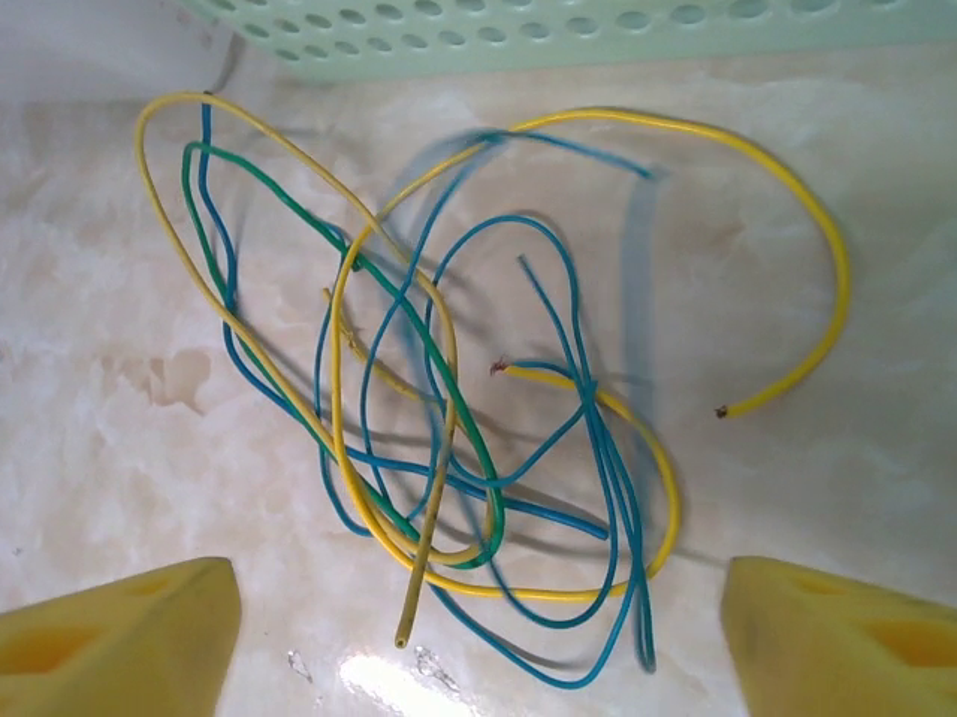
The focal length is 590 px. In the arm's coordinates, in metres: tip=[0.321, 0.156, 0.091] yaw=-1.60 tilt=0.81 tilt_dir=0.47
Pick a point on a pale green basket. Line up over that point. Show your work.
Pale green basket: at (353, 38)
Going straight down, the gripper lands at: (609, 553)
Offset right in the image ≈ -0.070 m
Offset up in the image ≈ 0.169 m
Image right, in the arm's axes = (cos(yaw), sin(yaw)) = (cos(-1.60), sin(-1.60)) = (-0.029, -1.000)
Image up, in the arm's axes = (-sin(yaw), cos(yaw)) = (1.000, -0.029)
Move = offset right × image right + offset up × image up = -0.070 × (-0.029, -1.000) + 0.169 × (1.000, -0.029) = (0.171, 0.065) m
New position = tip + move = (0.321, 0.156) + (0.171, 0.065) = (0.492, 0.221) m
Length of the move = √(0.171² + 0.065²) = 0.183 m
Lined up before the move (within 0.02 m)? 0.183 ≥ 0.02, so no
